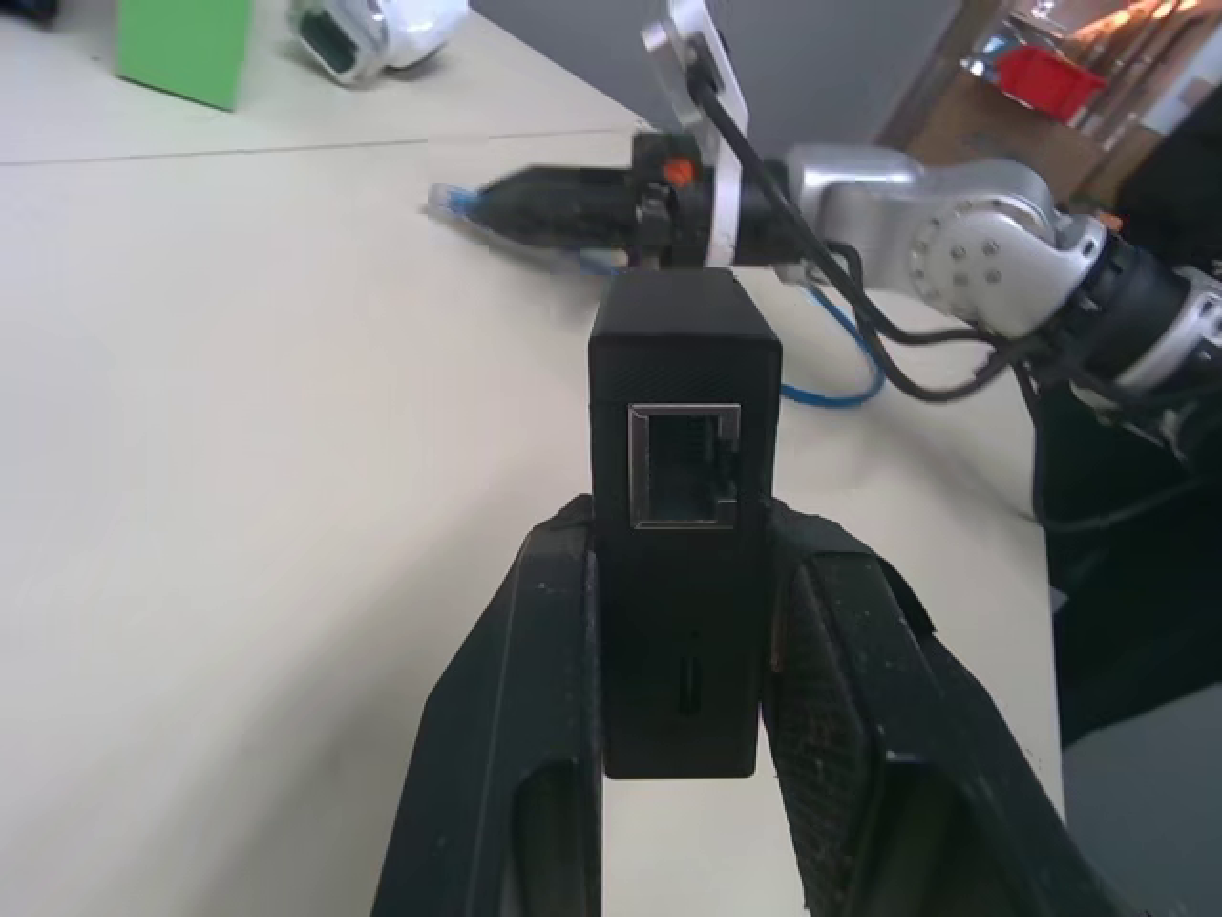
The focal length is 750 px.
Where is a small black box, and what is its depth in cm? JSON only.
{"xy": [684, 354], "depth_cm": 7.8}
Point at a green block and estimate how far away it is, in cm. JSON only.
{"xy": [180, 46], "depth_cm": 30.8}
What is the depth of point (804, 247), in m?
0.31
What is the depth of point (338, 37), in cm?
37.4
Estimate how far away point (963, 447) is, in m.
0.42
